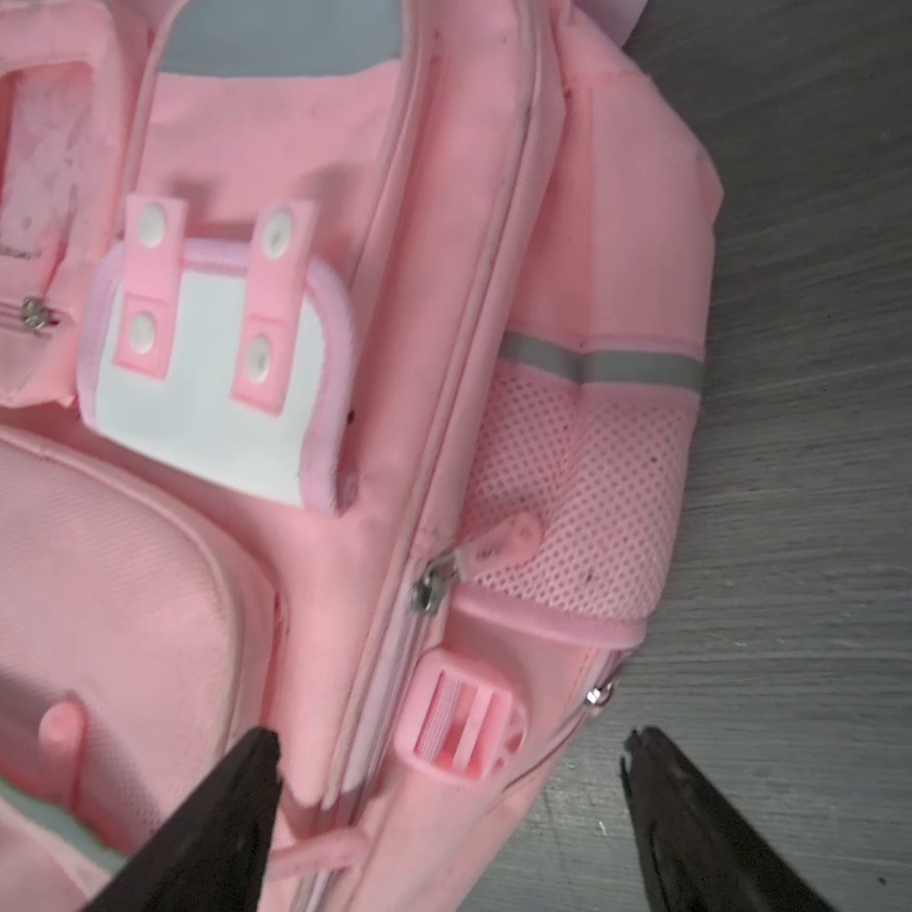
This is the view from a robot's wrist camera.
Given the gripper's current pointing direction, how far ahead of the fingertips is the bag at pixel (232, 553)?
Close to 2.3 in.
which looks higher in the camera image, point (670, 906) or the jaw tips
The jaw tips are higher in the camera image.
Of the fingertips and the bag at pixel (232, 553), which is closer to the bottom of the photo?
The fingertips are closer to the bottom edge than the bag at pixel (232, 553).
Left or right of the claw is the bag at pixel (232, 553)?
That's left.
